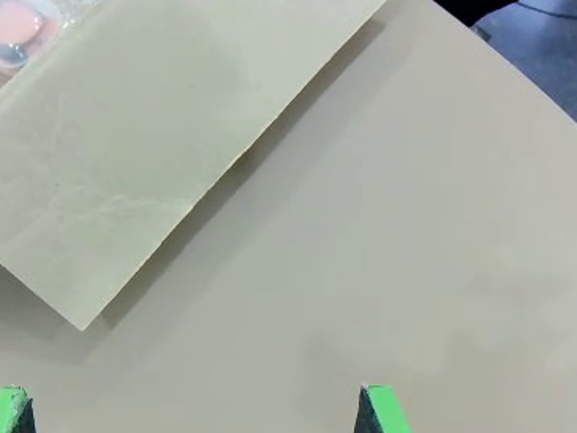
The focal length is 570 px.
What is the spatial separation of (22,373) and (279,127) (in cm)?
24.1

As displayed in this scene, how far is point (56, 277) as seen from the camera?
0.30 meters

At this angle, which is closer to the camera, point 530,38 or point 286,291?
point 286,291

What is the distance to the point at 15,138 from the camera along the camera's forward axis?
28.3cm

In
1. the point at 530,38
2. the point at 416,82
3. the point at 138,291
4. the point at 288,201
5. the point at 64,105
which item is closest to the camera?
the point at 64,105

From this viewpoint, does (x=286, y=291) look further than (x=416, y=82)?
No

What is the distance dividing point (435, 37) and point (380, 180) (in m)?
0.14

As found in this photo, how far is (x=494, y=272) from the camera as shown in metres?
0.39

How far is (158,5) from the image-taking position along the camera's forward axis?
31.7 cm

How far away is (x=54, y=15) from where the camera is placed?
0.39 m

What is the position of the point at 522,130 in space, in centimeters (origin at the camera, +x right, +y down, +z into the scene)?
(18.8, -7.1, 43.1)

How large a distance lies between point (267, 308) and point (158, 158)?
0.387 ft

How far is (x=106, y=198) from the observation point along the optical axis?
0.32m

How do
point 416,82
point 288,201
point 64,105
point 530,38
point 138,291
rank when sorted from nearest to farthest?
point 64,105, point 138,291, point 288,201, point 416,82, point 530,38

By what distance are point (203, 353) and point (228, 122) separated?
145mm

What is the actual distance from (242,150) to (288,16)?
9.7 centimetres

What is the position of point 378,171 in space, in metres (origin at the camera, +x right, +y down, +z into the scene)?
(0.064, -0.032, 0.401)

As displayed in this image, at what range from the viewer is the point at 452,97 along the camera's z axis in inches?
16.89

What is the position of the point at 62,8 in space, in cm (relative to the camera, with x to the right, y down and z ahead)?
(-17.0, -16.3, 39.5)

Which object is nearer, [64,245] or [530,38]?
[64,245]

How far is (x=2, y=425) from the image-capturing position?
0.11 metres

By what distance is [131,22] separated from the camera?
31.0 centimetres

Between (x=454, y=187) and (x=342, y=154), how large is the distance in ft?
0.28
